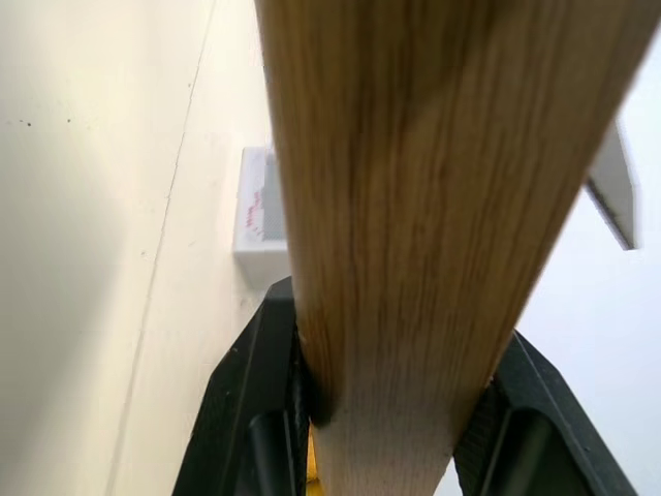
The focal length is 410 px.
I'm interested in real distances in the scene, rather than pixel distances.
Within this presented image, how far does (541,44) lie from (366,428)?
0.208 ft

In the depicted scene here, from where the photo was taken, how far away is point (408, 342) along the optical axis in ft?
0.212

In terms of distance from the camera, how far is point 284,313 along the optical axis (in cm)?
6.7

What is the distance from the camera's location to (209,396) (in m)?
0.062

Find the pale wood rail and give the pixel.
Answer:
(414, 208)

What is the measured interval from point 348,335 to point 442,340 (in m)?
0.015

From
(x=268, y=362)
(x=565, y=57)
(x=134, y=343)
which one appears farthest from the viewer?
(x=134, y=343)

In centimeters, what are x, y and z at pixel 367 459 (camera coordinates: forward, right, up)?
(7.1, 0.7, -3.7)

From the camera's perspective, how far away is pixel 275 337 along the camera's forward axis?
2.57 inches

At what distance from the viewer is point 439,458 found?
0.269 feet

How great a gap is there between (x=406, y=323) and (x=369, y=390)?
1.5cm

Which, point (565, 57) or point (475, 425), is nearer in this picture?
point (565, 57)

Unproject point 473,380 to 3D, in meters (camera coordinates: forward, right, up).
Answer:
(0.063, 0.023, -0.021)

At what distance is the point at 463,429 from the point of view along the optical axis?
2.77 inches

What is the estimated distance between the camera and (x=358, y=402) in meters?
0.070

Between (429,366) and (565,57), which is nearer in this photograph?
(565,57)

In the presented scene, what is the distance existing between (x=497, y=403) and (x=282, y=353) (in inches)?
1.30

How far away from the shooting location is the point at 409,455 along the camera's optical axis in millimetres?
81
